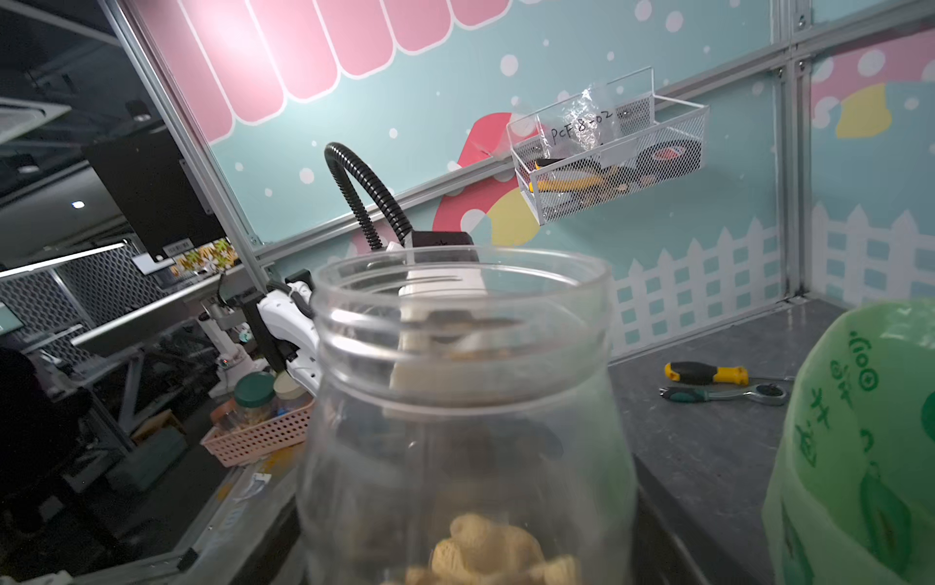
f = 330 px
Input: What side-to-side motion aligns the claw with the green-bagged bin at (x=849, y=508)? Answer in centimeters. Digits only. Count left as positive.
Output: -20.9
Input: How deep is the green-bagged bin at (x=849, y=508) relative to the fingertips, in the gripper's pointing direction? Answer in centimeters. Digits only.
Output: 4.7
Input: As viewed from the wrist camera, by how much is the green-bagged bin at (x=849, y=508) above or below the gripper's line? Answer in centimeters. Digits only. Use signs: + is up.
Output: -9.3
